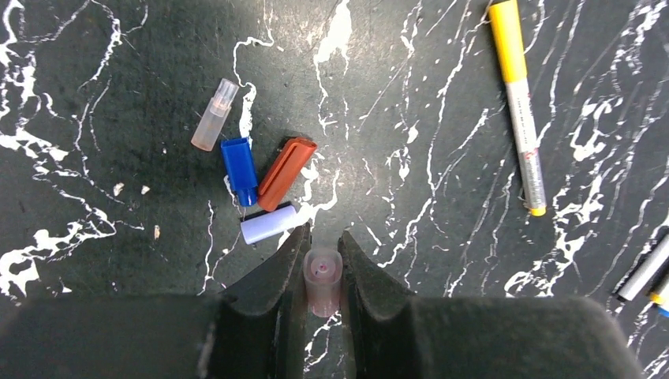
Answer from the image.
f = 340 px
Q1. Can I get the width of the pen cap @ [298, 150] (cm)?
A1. Around 1.3 cm

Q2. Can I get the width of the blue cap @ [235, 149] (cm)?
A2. Around 1.3 cm

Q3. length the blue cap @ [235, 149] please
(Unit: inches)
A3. Around 1.3 in

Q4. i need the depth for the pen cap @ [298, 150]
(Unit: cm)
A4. Around 16.7 cm

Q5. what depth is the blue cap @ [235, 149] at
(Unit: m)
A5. Around 0.158 m

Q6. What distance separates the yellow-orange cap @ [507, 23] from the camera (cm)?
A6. Around 16.9 cm

